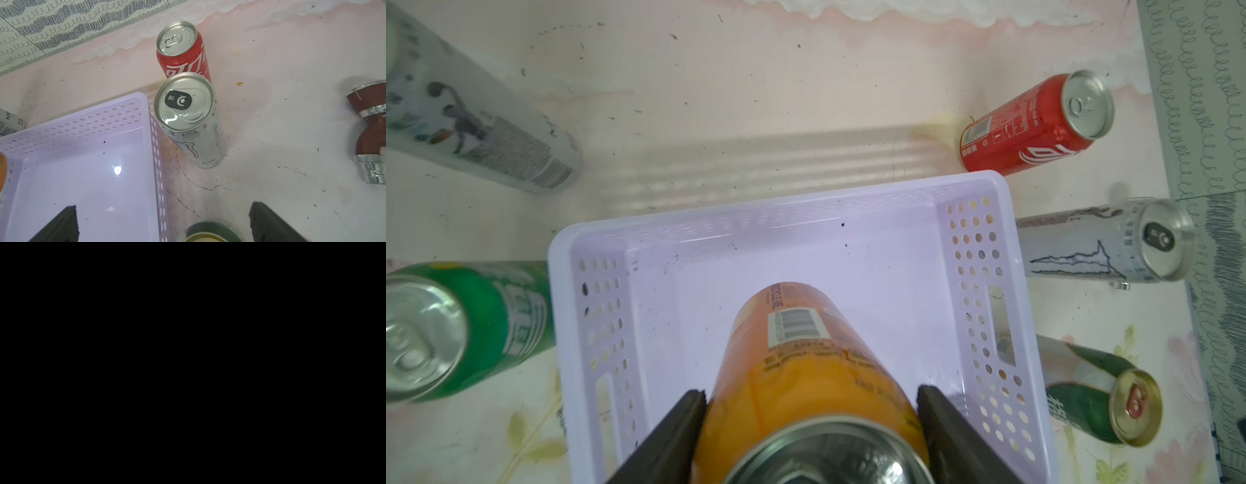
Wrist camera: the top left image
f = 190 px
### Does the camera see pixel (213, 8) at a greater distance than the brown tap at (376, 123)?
Yes.

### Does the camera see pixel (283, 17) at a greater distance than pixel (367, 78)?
Yes.

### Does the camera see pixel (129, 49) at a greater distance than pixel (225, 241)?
Yes.

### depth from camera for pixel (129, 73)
382mm.

